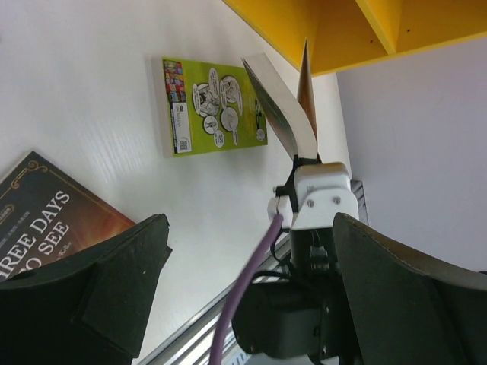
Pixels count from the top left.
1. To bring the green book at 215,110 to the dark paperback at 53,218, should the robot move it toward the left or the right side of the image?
left
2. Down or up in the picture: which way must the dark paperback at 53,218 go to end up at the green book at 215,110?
up
